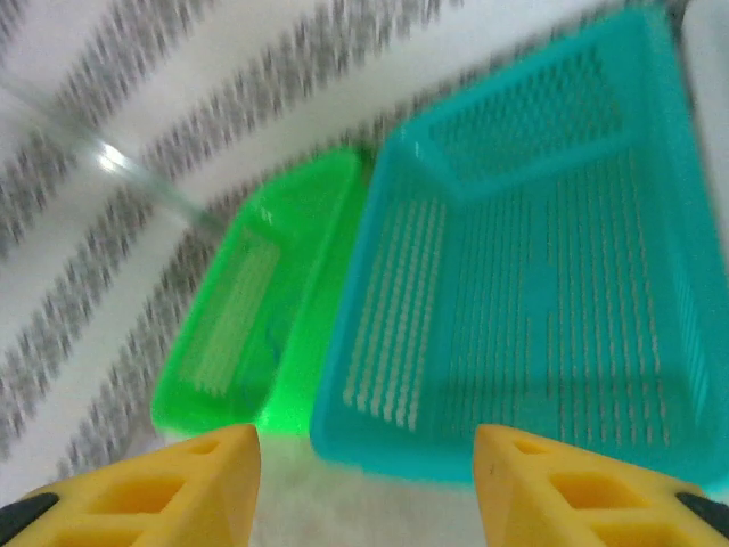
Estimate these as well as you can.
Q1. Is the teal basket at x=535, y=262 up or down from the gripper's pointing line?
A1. Down

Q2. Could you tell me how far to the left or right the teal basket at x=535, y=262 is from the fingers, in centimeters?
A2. 15.4 cm right

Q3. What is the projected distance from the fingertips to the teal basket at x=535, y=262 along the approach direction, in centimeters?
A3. Roughly 29.8 cm

